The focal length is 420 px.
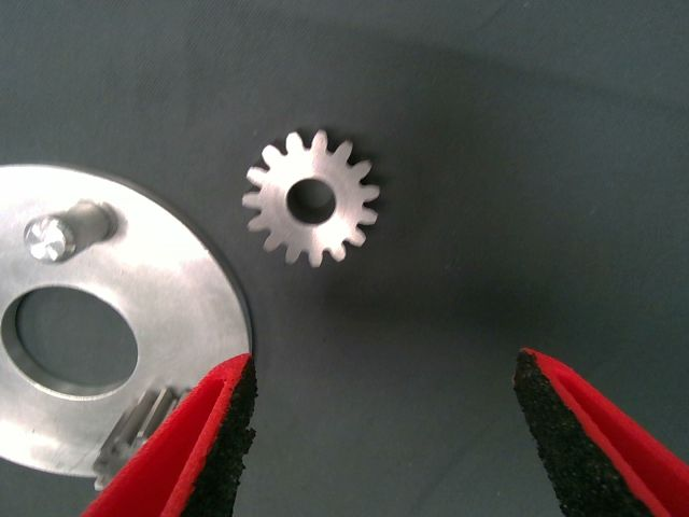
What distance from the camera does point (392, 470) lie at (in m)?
0.202

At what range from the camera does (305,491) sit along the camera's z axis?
0.204 m

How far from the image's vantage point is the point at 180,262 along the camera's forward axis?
15.3 cm

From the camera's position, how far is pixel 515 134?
148 mm

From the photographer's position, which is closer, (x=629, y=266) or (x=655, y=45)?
(x=655, y=45)

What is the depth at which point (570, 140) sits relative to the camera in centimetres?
14.9

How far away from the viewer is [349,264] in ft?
0.533

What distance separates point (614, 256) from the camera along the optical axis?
0.166 metres

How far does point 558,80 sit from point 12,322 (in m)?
0.221

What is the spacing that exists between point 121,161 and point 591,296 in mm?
190

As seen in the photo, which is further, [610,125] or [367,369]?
[367,369]

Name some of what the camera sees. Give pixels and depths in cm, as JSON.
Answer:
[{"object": "loose gear", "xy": [312, 198], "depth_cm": 15.2}]

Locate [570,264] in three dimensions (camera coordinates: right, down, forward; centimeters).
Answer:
(9.0, -0.1, 16.7)

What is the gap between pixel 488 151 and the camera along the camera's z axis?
0.491ft

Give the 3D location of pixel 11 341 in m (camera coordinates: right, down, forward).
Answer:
(-0.133, 0.030, 0.162)

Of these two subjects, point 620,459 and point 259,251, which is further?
point 259,251

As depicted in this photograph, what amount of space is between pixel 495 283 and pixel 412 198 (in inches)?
1.97

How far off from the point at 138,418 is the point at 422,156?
14.5 centimetres
